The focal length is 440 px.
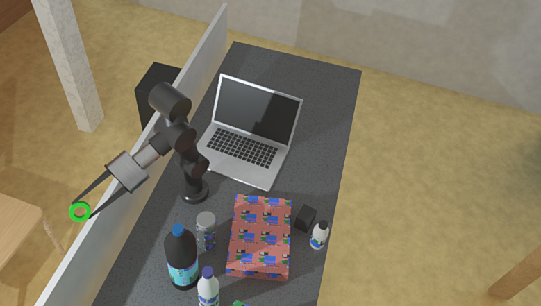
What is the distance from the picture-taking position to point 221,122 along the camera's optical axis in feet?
5.854

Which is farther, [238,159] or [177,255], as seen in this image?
[238,159]

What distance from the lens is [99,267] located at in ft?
4.537

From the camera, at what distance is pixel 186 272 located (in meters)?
1.255

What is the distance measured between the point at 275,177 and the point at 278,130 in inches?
7.87

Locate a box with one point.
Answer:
[260, 238]

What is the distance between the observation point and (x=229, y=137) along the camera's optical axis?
5.734 ft

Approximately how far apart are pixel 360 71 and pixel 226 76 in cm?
73.7

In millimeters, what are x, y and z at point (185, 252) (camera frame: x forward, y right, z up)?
(1174, -229, -268)

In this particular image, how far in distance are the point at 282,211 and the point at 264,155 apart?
284 millimetres

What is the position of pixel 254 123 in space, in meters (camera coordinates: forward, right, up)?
(1.744, -0.064, 0.117)

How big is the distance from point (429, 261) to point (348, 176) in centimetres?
70.0

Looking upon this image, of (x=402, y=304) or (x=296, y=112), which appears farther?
(x=402, y=304)

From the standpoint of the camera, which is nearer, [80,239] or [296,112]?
[80,239]

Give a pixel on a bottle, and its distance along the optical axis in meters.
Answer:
(208, 291), 1.201 meters

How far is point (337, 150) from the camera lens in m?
1.774

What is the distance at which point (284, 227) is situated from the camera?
1466 mm

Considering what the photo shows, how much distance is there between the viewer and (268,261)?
54.44 inches

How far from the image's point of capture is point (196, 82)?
1884 millimetres

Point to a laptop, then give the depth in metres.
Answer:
(249, 132), 1.764 metres
